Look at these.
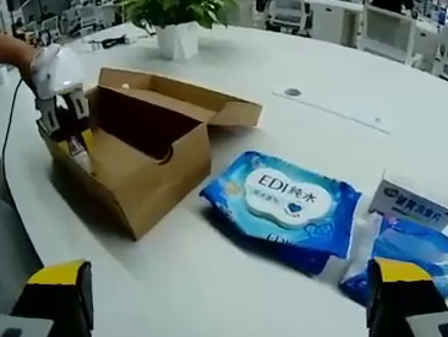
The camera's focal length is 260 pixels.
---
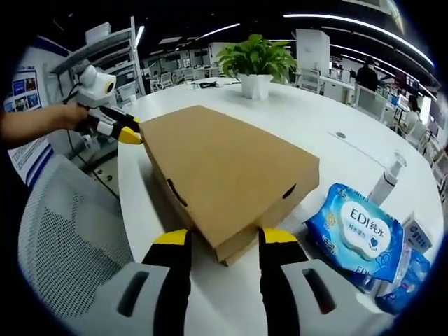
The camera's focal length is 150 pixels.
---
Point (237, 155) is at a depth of 15.4 centimetres.
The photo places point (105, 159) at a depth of 180.2 centimetres.
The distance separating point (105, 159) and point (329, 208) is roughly 264.2 centimetres.
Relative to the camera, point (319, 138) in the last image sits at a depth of 36.0 centimetres.
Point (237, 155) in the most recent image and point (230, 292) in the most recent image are 16.1 centimetres apart.
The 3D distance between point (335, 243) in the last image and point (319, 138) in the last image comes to 32.8 centimetres.
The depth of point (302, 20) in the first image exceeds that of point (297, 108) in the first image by 222.2 centimetres.
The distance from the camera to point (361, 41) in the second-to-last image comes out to 170.2 centimetres.
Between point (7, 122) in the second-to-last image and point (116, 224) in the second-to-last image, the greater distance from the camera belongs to point (7, 122) in the second-to-last image.
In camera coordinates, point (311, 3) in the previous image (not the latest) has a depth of 256.4 centimetres.
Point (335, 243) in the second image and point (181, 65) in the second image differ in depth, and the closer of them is point (335, 243) in the second image.
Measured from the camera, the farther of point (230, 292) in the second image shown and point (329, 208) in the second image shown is point (329, 208) in the second image shown.
